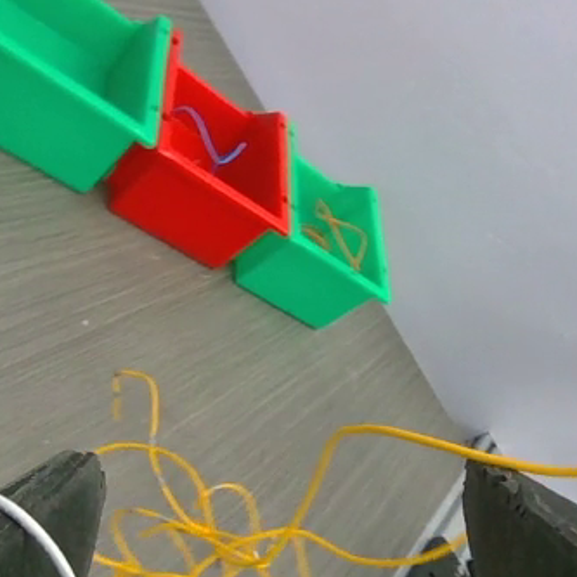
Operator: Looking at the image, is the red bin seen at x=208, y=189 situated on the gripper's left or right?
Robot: Left
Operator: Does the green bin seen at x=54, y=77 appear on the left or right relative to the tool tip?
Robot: Left
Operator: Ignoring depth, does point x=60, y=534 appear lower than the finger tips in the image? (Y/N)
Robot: Y
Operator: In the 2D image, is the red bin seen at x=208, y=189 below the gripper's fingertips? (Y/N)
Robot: N
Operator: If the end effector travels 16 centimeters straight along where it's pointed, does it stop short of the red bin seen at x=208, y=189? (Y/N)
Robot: Y
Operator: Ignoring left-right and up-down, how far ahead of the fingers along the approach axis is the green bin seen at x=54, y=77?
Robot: Around 31.4 centimeters
